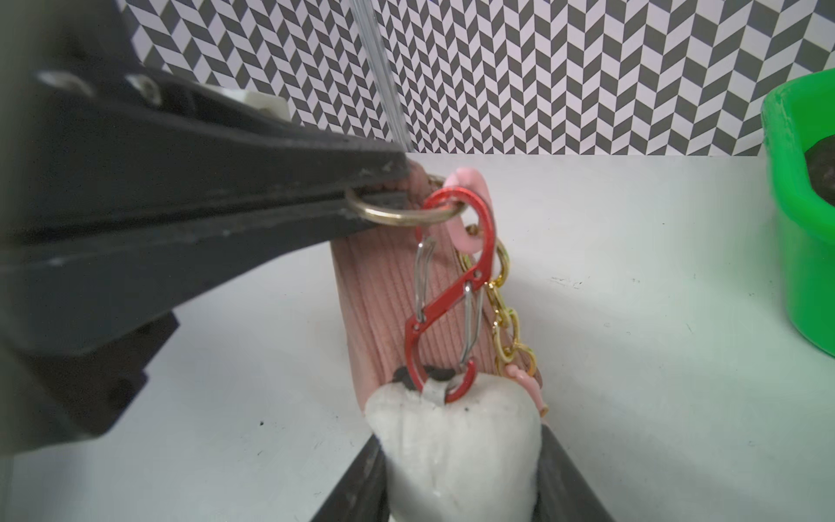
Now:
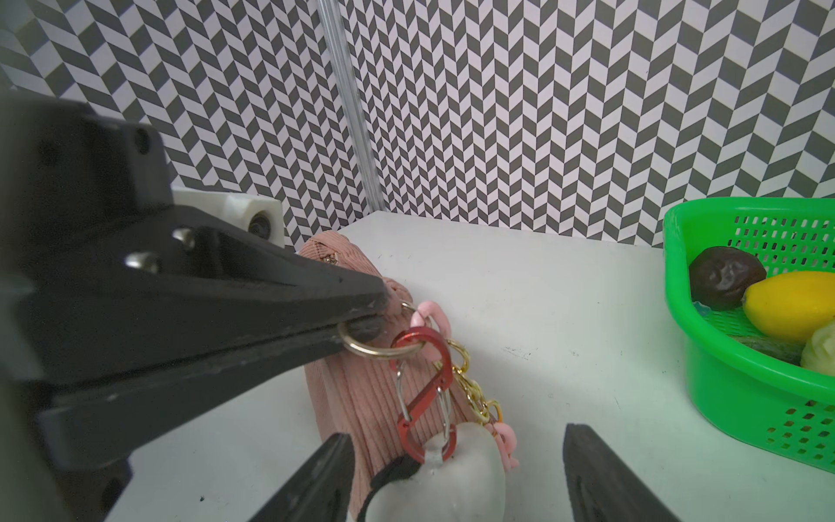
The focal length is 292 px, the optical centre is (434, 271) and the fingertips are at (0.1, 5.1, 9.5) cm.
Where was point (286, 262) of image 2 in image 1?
[279, 125]
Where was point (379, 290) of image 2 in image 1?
[396, 151]
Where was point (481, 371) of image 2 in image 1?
[520, 301]
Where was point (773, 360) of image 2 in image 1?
out of view
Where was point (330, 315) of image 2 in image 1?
[335, 177]
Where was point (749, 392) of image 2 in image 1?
out of view
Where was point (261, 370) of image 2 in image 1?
[251, 247]
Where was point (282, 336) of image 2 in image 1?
[273, 200]
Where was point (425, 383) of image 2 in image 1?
[450, 282]
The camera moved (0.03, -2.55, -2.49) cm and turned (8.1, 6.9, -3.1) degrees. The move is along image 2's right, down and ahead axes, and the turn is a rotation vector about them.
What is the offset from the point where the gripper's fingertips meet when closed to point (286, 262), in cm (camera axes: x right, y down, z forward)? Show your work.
Same point in image 1: (279, 125)
Lens distortion: small
Corrected for the turn = (279, 125) rotated by (-8.1, -6.9, 3.1) degrees = (250, 156)
Shift in y = 156 − 262 = -106 px
Pixels from centre = 156 − 271 = -115 px
Depth = (focal length × move down − pixels from centre × move ahead) / shift = (292 × (-2.55) − (-115) × (-2.49)) / (-106) = (-744.6 − 286.35) / (-106) = -1030.95 / (-106) = 9.7 cm
Right of the camera = (x − centre x) × depth / focal length = (286 − 434) × 9.7 / 292 = -4.9 cm
Down from the camera = (y − centre y) × depth / focal length = (262 − 271) × 9.7 / 292 = -0.3 cm
Offset = (right, down, depth) − fingertips = (-4.9, -0.3, 9.7) − (0.1, 5.1, 9.5) = (-5.0, -5.4, 0.2) cm
Between the fingers? no
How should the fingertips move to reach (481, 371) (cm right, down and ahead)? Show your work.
Same point in image 1: (520, 301)
Lens distortion: small, but non-square pixels can throw off triangulation
Estimated depth ≈ 29.2 cm
Right of the camera ≈ 4.6 cm
Down from the camera ≈ 9.3 cm
Offset = (right, down, depth) − fingertips = (4.6, 9.3, 29.2) − (0.1, 5.1, 9.5) = (4.5, 4.2, 19.7) cm
Between the fingers? no
